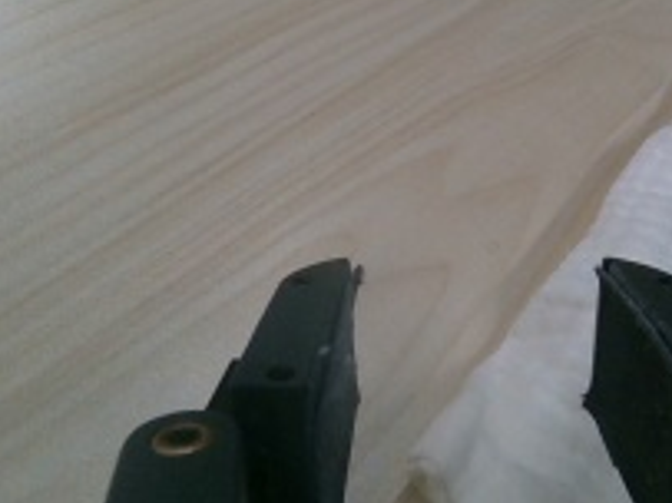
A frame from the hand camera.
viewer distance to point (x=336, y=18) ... 0.21m
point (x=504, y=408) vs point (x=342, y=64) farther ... point (x=342, y=64)
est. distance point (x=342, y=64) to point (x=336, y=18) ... 0.02m
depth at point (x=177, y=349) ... 0.15m
